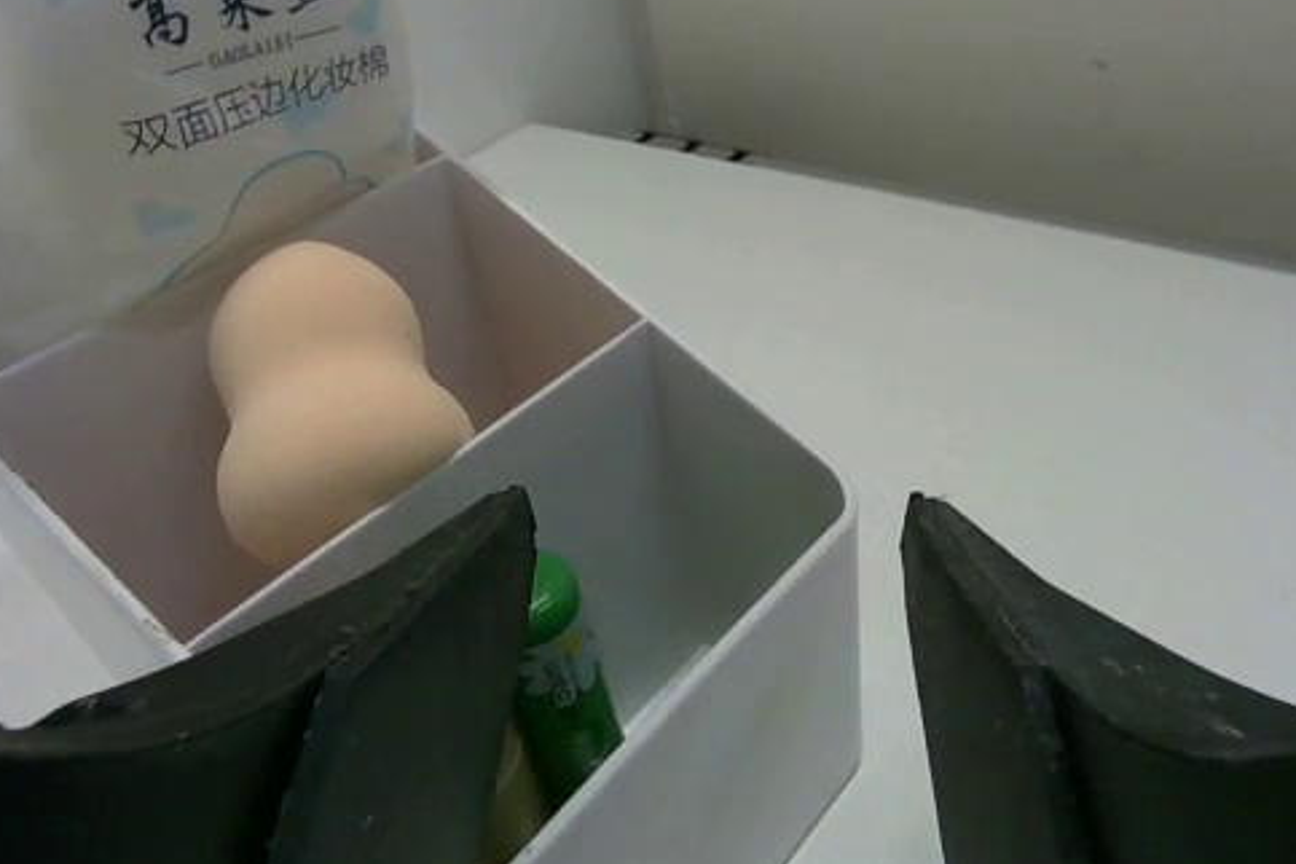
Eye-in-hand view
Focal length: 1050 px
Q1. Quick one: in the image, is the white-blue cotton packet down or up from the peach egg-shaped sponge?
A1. up

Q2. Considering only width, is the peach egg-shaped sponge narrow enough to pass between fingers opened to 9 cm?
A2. Yes.

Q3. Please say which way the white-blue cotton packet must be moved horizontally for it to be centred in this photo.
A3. right

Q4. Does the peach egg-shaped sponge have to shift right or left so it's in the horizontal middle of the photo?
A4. right

